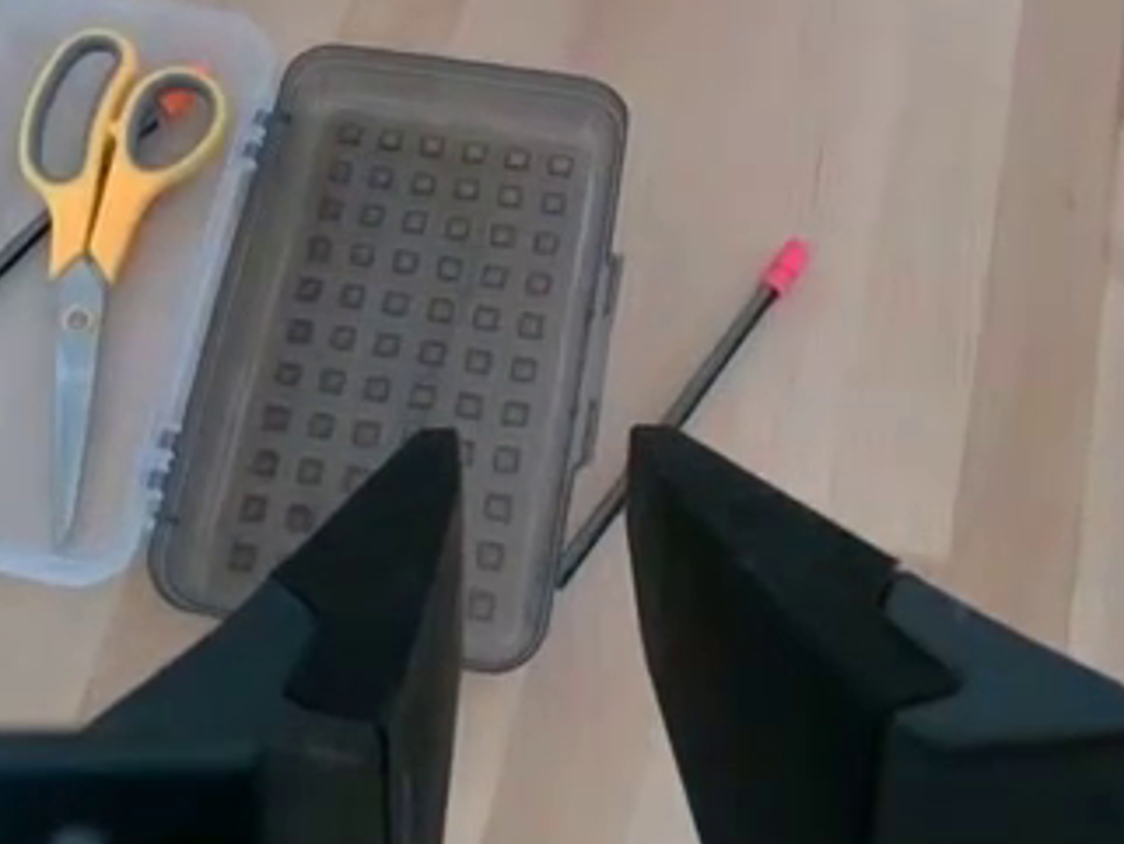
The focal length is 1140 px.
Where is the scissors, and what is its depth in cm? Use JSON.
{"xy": [103, 197], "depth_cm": 43.4}
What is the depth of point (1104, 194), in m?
0.476
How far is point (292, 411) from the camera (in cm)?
41.7
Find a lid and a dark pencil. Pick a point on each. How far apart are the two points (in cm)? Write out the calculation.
Lid: pixel (421, 278), depth: about 43.7 cm
Dark pencil: pixel (786, 267), depth: about 45.0 cm
Offset across the image: about 14.4 cm
Depth offset = 45.0 - 43.7 = 1.3 cm
Distance = sqrt(offset across the image^2 + depth offset^2) = sqrt(14.4^2 + 1.3^2) = 14.5 cm
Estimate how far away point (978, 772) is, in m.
0.052
